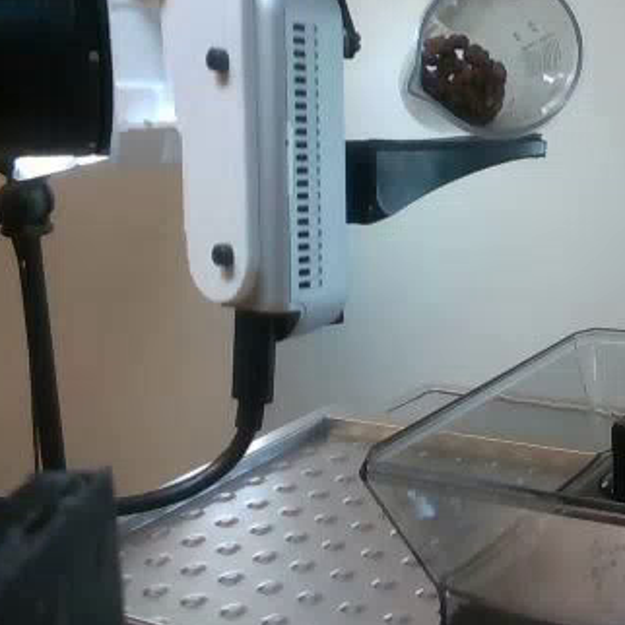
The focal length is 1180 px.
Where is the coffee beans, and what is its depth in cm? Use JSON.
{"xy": [464, 78], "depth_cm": 37.6}
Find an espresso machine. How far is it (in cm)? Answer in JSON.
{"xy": [266, 542], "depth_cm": 44.7}
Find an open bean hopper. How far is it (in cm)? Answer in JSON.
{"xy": [558, 552], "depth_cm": 33.7}
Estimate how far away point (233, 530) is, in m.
0.462
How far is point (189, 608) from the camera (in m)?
0.399
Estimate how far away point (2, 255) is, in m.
1.799
